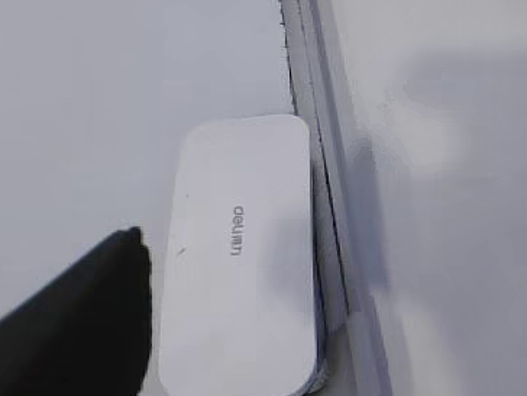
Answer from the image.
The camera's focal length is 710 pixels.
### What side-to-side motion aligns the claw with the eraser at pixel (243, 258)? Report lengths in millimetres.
39 mm left, roughly.

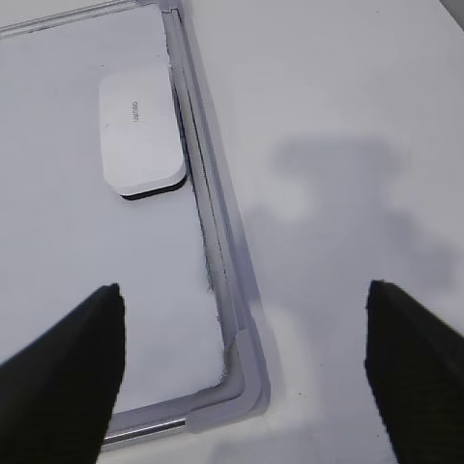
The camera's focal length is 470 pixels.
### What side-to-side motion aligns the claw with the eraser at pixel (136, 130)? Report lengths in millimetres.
80 mm left, roughly.

